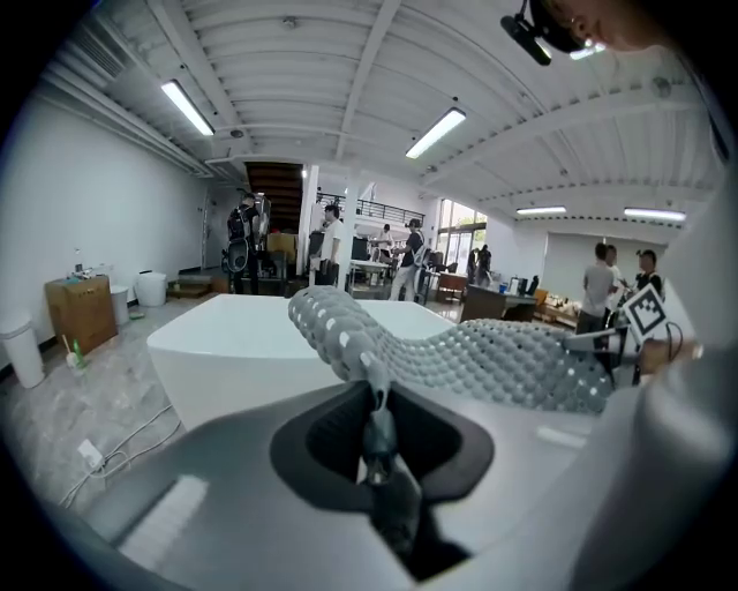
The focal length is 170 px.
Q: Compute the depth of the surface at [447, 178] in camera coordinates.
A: Estimated at 316.6 cm.
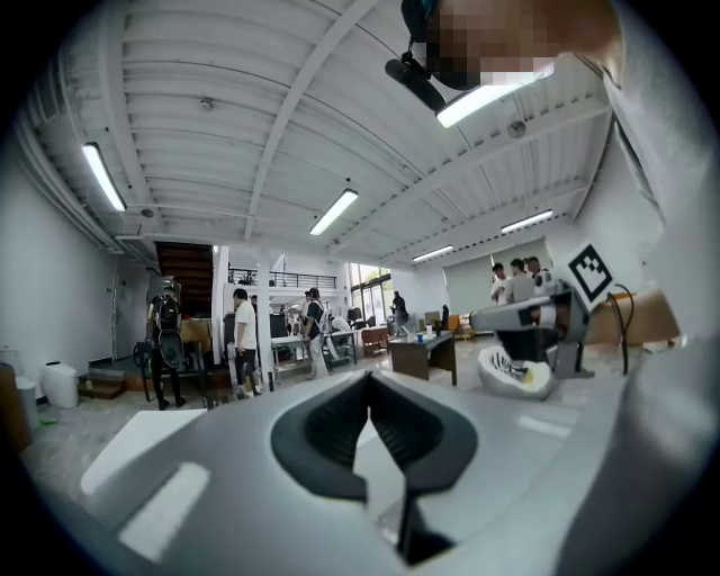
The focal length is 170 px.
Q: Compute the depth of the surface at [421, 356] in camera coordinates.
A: Estimated at 157.1 cm.
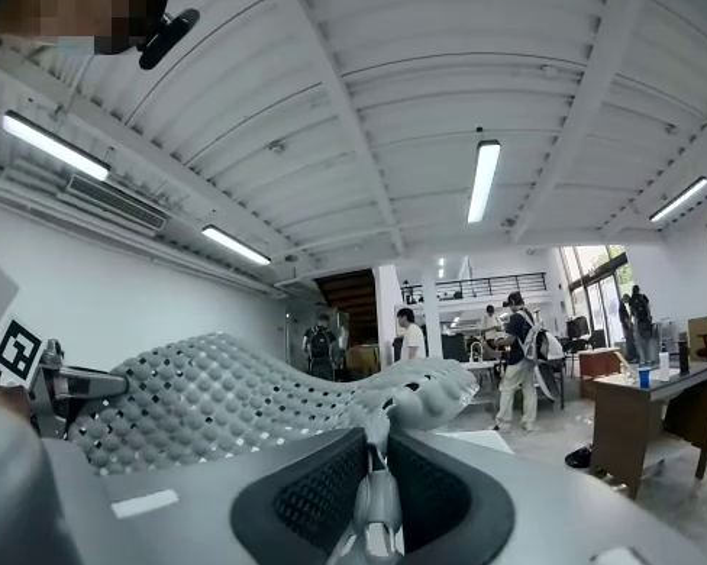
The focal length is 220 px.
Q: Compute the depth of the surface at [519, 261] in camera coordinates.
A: Estimated at 478.2 cm.
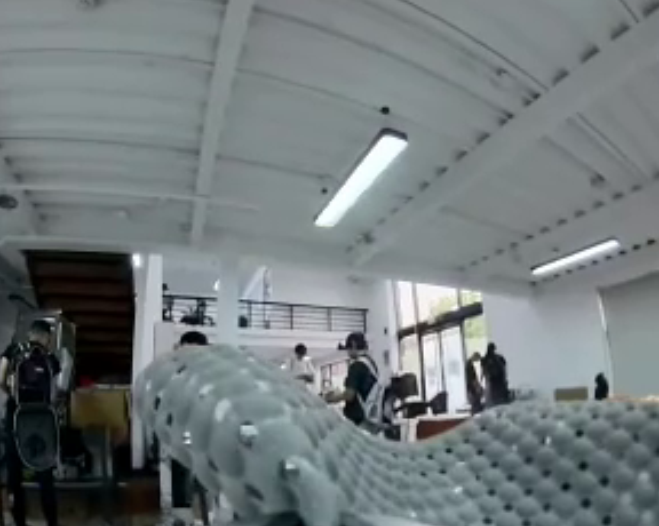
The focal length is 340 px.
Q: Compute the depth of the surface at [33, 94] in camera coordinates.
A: Estimated at 169.8 cm.
